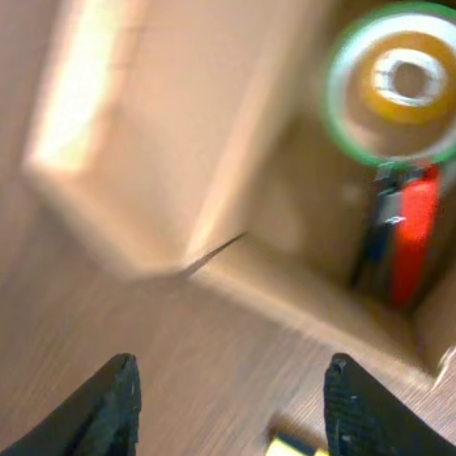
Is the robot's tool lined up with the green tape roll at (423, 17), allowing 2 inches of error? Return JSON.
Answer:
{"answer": false}
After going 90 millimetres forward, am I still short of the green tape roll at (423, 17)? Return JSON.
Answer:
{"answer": true}
